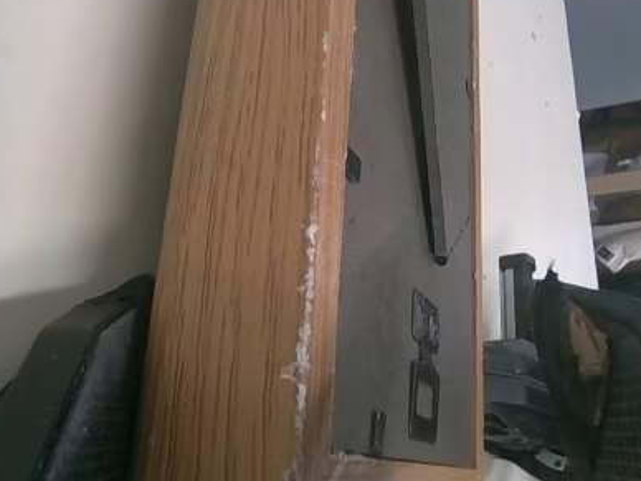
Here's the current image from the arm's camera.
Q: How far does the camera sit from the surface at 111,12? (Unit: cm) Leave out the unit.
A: 10.0
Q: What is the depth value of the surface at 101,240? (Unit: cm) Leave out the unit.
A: 9.2
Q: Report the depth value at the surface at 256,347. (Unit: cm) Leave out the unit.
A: 7.9
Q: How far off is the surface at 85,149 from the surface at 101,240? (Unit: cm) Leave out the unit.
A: 1.3
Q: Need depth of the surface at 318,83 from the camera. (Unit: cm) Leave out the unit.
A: 9.1
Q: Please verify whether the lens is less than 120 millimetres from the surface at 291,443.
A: Yes.
